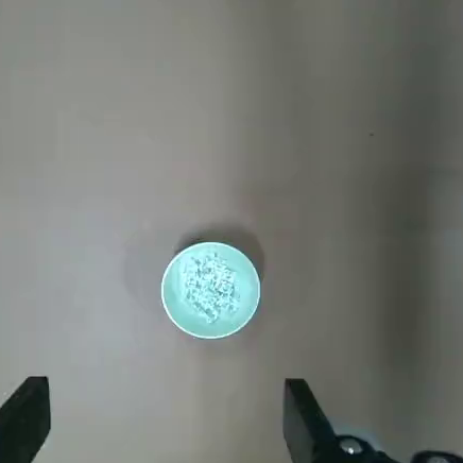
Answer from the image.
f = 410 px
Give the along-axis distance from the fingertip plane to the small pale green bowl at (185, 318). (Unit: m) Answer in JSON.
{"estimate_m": 0.425}
